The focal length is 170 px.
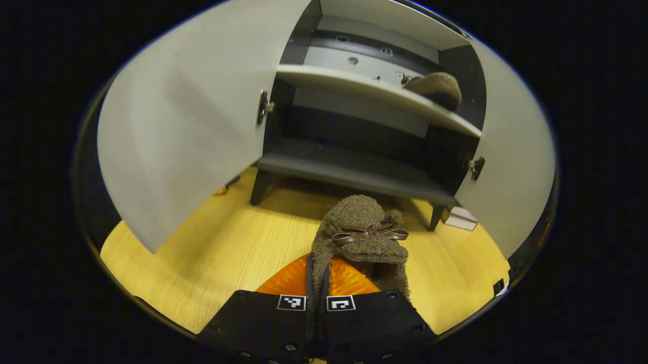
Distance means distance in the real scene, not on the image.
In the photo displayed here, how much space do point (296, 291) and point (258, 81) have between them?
0.264 metres

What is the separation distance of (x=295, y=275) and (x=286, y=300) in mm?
38

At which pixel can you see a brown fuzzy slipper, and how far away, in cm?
[362, 235], 12.3 cm

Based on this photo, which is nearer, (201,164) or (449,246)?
(201,164)

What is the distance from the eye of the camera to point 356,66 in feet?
1.327

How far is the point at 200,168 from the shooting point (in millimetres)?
126

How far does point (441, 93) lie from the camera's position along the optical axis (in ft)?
0.666

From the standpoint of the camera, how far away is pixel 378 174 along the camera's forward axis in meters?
0.334

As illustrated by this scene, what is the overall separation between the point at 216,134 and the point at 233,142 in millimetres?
39

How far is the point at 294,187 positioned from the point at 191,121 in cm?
33.4

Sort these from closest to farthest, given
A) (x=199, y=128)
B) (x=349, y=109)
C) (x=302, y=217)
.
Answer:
(x=199, y=128) → (x=302, y=217) → (x=349, y=109)

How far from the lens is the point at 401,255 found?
0.106 m

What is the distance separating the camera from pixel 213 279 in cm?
15.5

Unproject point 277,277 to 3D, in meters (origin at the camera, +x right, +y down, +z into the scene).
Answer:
(-0.031, 0.073, 0.092)

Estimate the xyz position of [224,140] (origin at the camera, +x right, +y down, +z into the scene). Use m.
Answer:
(-0.111, -0.057, 0.153)

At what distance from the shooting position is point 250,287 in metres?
0.164

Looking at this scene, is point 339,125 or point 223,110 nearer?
point 223,110

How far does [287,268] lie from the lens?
10.7 centimetres
